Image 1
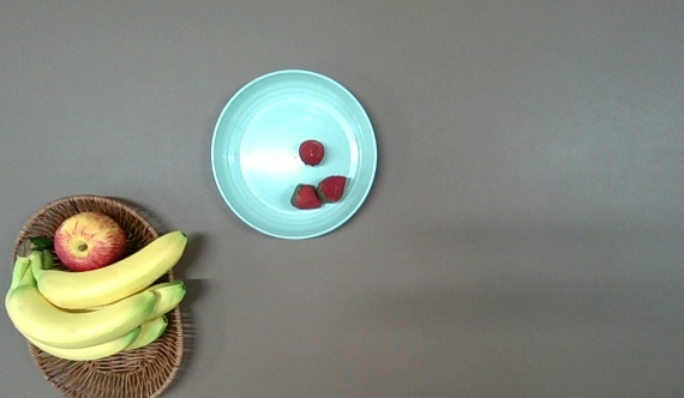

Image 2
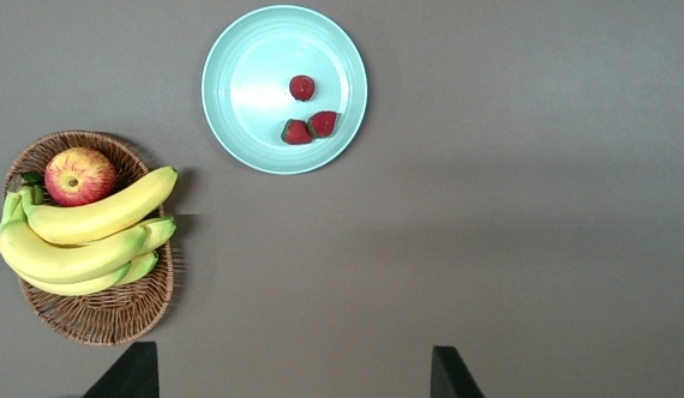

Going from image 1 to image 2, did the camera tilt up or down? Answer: down
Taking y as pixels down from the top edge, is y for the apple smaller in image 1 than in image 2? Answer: no
